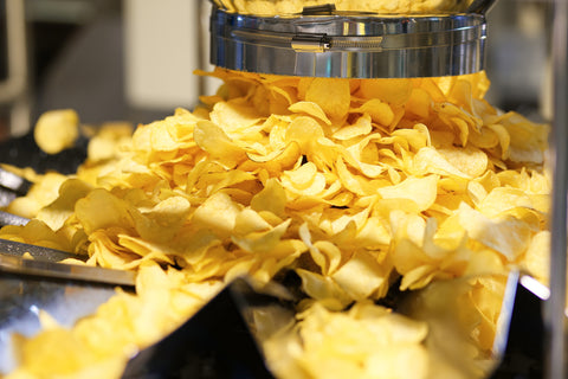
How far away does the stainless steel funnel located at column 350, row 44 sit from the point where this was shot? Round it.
Approximately 103 centimeters
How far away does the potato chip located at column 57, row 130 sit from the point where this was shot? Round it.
Approximately 135 centimeters
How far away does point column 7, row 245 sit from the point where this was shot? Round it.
Approximately 103 centimeters
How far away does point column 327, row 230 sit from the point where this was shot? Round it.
Approximately 100 centimeters
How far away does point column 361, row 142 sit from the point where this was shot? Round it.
Approximately 104 centimeters
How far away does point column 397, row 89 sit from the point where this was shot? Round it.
Approximately 107 centimeters
